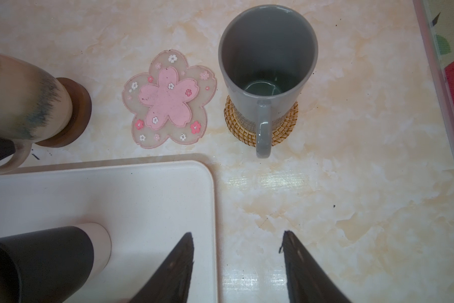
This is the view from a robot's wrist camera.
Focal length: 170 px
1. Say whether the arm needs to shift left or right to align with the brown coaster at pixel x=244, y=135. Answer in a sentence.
That's right.
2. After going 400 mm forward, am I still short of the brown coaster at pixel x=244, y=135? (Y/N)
N.
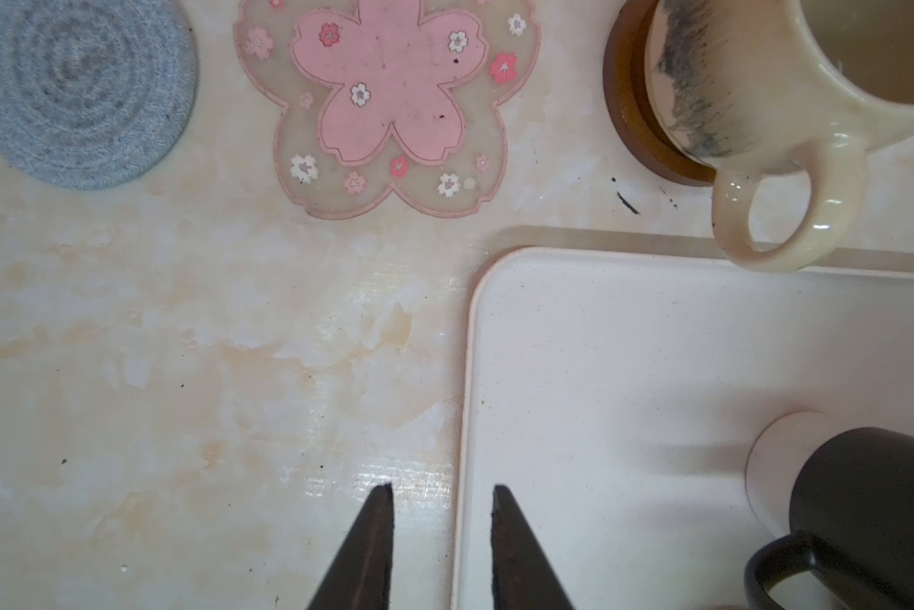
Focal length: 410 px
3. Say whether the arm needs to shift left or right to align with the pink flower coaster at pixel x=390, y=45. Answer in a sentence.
That's left.
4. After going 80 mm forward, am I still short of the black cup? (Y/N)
N.
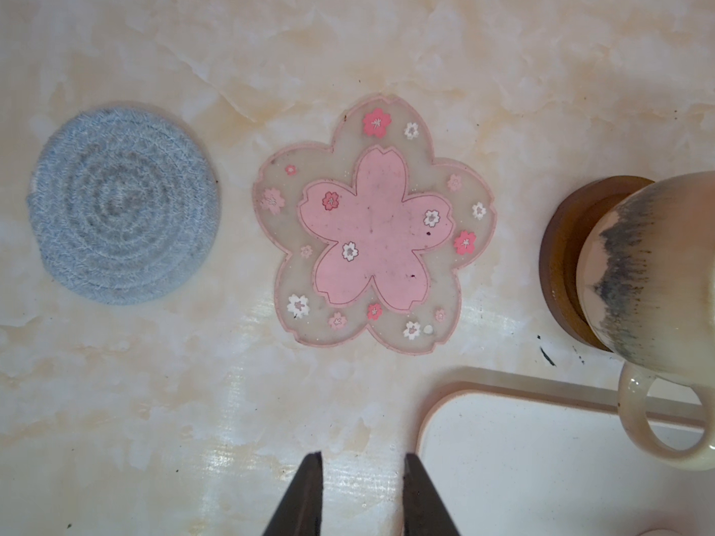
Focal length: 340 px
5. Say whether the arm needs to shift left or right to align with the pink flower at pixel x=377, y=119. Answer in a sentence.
That's right.
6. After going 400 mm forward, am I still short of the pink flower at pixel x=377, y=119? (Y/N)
N.
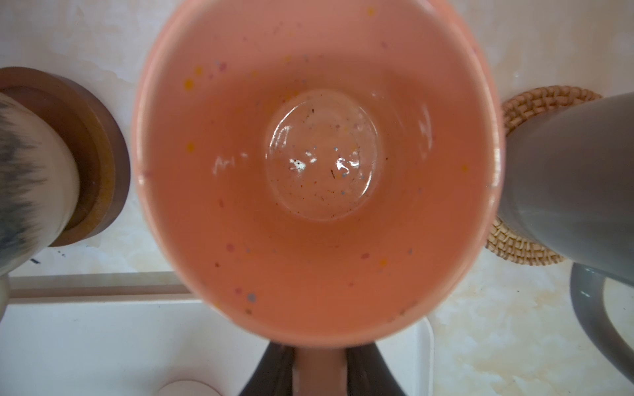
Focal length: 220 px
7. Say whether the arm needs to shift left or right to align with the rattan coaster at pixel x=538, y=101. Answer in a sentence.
That's right.
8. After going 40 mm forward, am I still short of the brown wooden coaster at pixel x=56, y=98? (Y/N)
Y.
